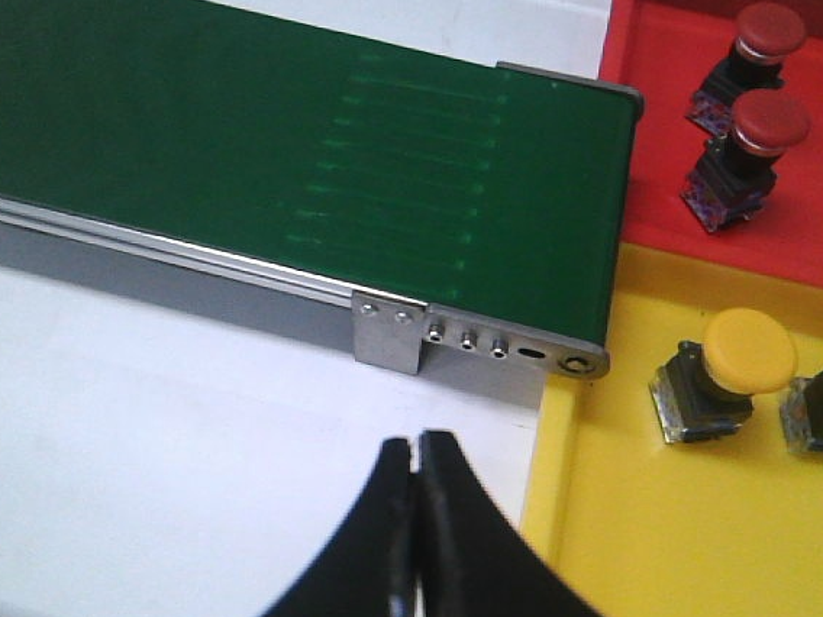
Is the Euclidean distance from the gripper fingertips to the red tray @ (816, 233) greater than 20 cm? Reply YES or NO. YES
quick one: does the yellow button @ (748, 349) have to move left or right to line up with the gripper? left
To reach the red button @ (771, 29) in this image, which way should the yellow button @ (748, 349) go vertically? up
Direction to move the yellow tray @ (732, 548) so it's aligned with the gripper (right/left, image frame)? left
In the wrist camera image, which vertical direction is the yellow tray @ (732, 548) from the red tray @ (816, 233)? Reply with down or up. down
Seen in this image, does the red button @ (771, 29) lie left or right of the gripper? right
